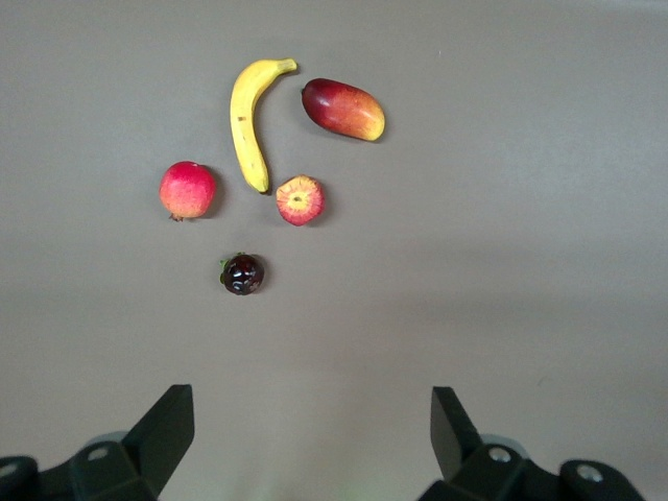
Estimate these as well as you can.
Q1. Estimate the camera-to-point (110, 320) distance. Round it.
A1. 65 cm

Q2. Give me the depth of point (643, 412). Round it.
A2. 65 cm

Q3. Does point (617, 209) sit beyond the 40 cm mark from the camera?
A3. yes

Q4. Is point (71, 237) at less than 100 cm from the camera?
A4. yes

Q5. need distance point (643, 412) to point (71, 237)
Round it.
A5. 96 cm

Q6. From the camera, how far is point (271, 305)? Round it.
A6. 64 cm

